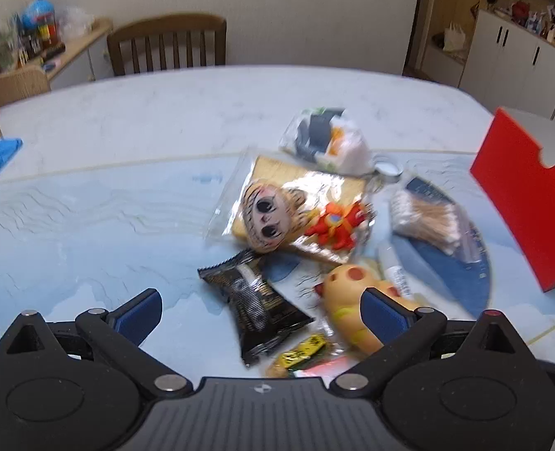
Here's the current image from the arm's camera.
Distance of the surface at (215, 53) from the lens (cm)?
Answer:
98.9 centimetres, roughly.
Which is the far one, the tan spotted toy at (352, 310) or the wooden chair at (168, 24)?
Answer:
That's the wooden chair.
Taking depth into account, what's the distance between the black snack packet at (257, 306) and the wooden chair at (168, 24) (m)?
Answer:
They're about 1.103 metres apart.
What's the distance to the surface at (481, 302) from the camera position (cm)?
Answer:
About 23.9 centimetres.
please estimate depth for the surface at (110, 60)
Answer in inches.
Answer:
It's about 35.4 inches away.
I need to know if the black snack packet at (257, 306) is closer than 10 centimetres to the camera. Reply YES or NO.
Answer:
NO.
